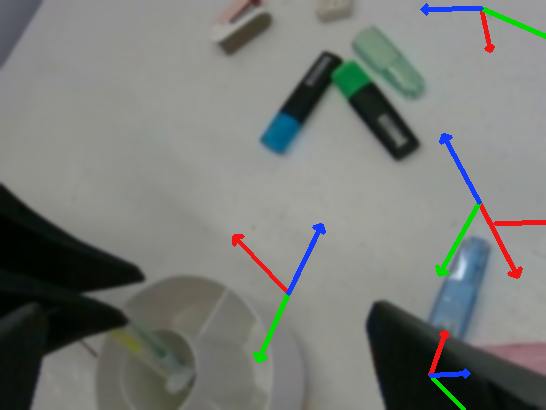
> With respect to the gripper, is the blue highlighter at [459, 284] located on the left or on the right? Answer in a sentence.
To bring the tool in line with the blue highlighter at [459, 284], nudge it right.
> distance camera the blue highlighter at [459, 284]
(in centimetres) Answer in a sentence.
The camera's distance to the blue highlighter at [459, 284] comes out to 40.0 centimeters.
